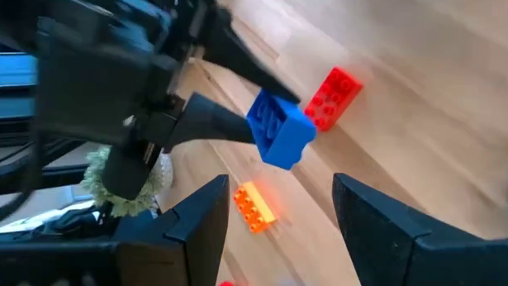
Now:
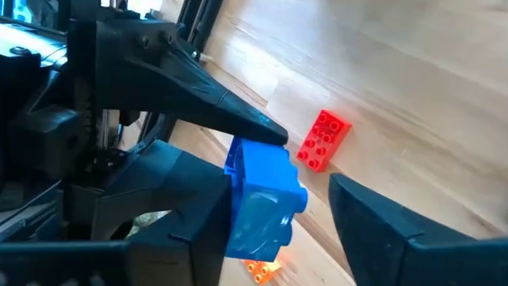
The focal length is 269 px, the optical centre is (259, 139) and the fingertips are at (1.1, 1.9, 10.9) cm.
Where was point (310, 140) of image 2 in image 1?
[318, 98]
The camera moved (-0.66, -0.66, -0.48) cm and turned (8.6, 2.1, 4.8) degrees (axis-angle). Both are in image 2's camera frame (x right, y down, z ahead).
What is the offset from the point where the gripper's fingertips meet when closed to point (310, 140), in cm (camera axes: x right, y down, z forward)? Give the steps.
In image 1: (318, 98)
Lens distortion: small
Without the rotation = (318, 98) rotated by (-8.6, -2.1, -4.8) degrees = (305, 135)
Parallax in x = 305 - 310 = -5 px, too small to triangulate
Depth ≈ 29.4 cm
Right of the camera = (x - centre x) · depth / focal length = (310 - 259) · 29.4 / 269 = 5.6 cm
Down from the camera = (y - centre y) · depth / focal length = (140 - 139) · 29.4 / 269 = 0.1 cm
From the fingertips = (right, down, depth) - fingertips = (5.6, 0.1, 29.4) - (1.1, 1.9, 10.9) = (4.5, -1.8, 18.5) cm
Would closing now pinch that exact spot? no
